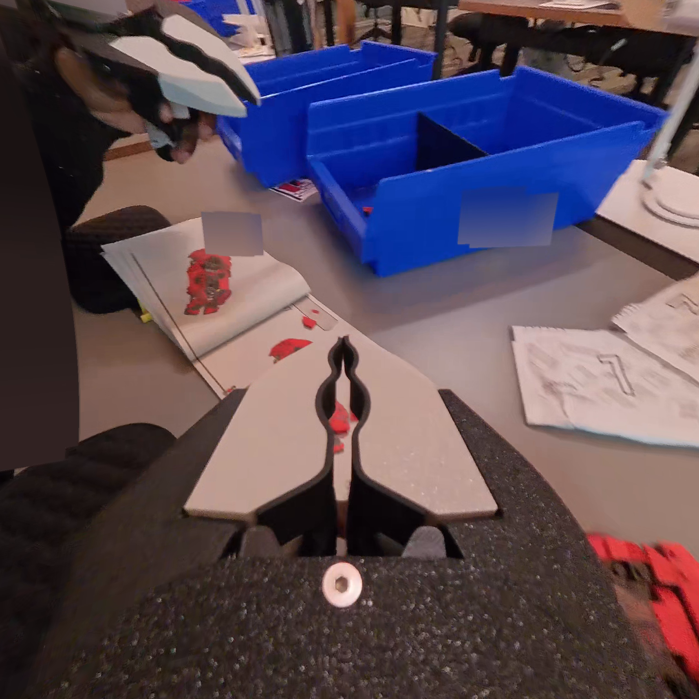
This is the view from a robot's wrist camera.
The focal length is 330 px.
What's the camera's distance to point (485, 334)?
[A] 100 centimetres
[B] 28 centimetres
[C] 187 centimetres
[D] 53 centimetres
B

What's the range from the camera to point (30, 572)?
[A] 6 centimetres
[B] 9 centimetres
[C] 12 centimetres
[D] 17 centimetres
D

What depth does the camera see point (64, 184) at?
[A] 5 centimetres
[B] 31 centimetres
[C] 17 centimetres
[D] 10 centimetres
B

